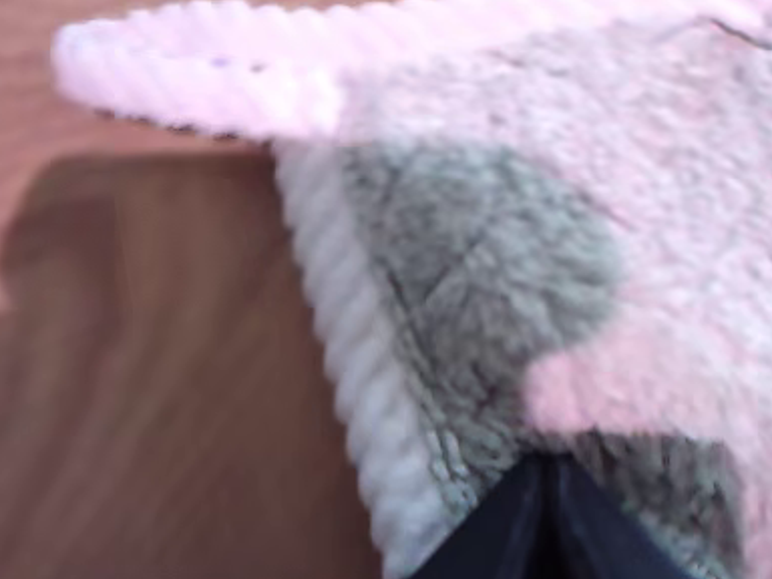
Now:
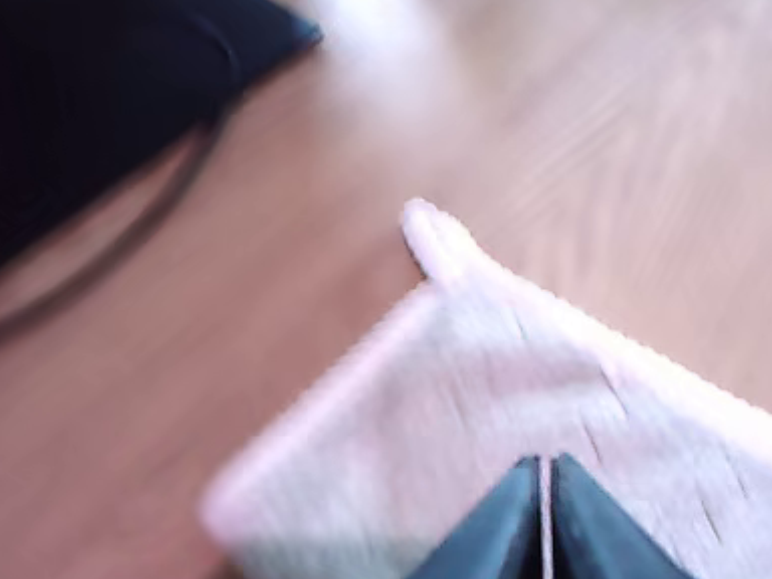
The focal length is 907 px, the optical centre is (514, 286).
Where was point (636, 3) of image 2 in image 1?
out of view
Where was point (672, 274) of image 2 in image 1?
out of view
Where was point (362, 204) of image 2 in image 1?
out of view
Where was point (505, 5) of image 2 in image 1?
out of view
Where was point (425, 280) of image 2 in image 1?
out of view
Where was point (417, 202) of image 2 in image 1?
out of view
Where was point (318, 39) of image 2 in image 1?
out of view
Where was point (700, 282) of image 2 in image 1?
out of view
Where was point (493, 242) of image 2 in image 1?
out of view
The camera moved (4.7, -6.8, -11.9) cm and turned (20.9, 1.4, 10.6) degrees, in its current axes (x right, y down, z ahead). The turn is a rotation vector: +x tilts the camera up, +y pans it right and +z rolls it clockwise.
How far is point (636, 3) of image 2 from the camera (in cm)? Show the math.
Match in image 1: out of view, so can't triangulate
Depth by eye ≈ 43.4 cm
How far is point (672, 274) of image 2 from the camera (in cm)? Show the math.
Match in image 1: out of view, so can't triangulate
Depth by eye ≈ 34.0 cm
